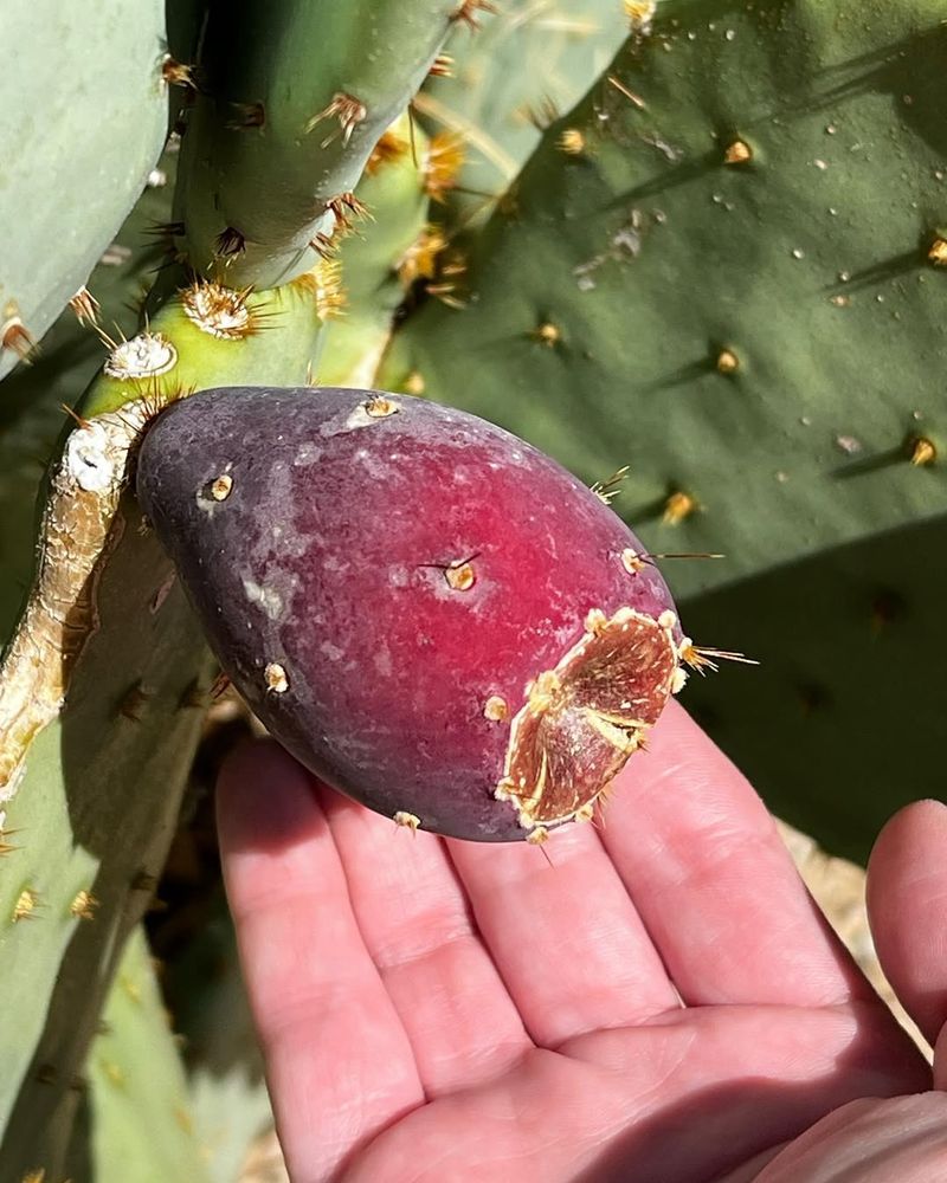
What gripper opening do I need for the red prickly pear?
About 5.0 cm.
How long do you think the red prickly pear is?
About 7.5 cm.
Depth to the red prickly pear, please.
About 24.1 cm.
